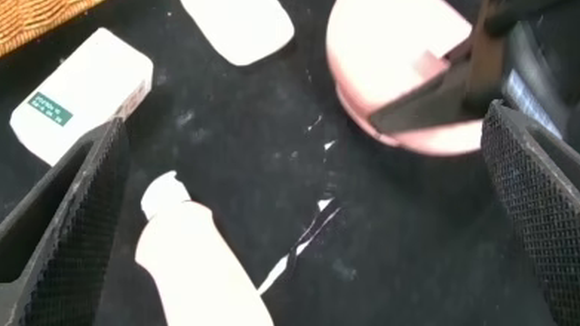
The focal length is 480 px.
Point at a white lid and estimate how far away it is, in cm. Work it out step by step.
Position in the image: (165, 194)
Endpoints: (141, 204), (183, 184)
Apparent size = sqrt((183 - 141)**2 + (204 - 184)**2) = 47 px
True size ~ 2.7 cm
Depth = focal length * true size / apparent size = 480 * 2.7 / 47 = 27.6 cm
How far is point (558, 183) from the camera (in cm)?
9.1
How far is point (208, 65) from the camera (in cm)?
35.1
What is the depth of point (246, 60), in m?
0.36
